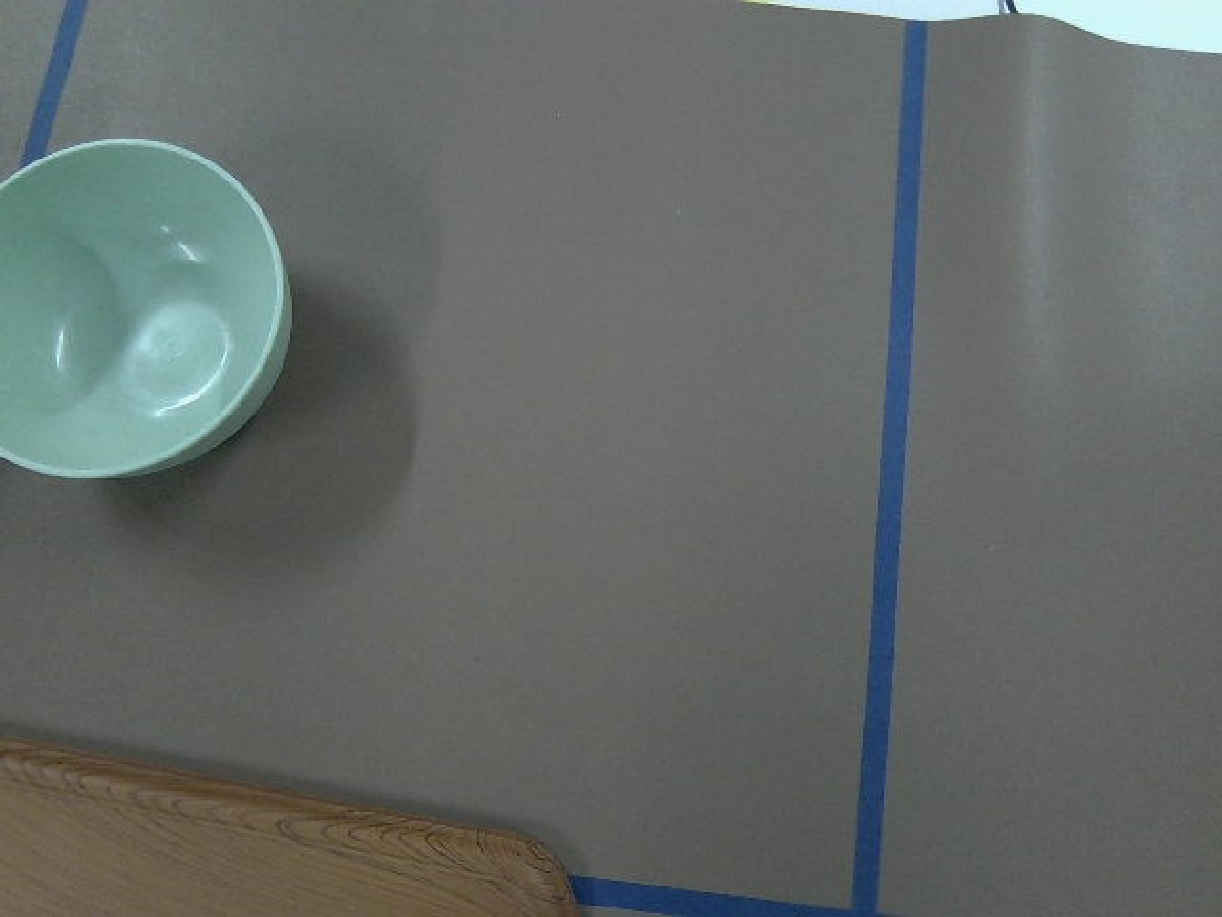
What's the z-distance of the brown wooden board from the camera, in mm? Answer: 339 mm
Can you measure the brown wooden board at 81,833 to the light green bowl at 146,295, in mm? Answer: 219 mm
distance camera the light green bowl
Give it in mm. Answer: 383 mm
